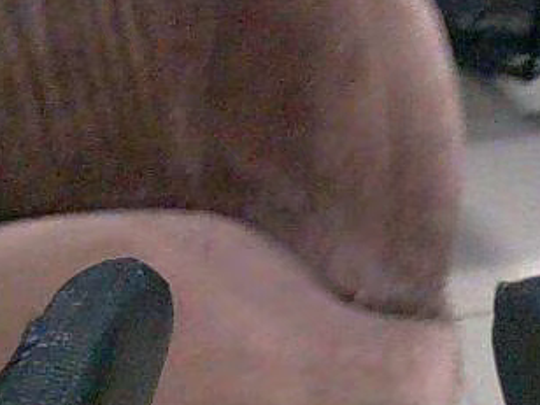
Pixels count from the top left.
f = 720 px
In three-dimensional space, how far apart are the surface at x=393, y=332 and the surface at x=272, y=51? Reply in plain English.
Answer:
Between the surface at x=393, y=332 and the surface at x=272, y=51, the distance is 29.7 cm.
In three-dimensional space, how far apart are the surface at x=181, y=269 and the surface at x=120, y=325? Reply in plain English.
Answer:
Between the surface at x=181, y=269 and the surface at x=120, y=325, the distance is 67.5 cm.
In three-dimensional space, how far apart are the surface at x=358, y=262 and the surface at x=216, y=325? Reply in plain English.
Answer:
Between the surface at x=358, y=262 and the surface at x=216, y=325, the distance is 14.5 cm.
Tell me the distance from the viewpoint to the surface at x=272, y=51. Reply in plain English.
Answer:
The camera depth at the surface at x=272, y=51 is 71.5 cm.
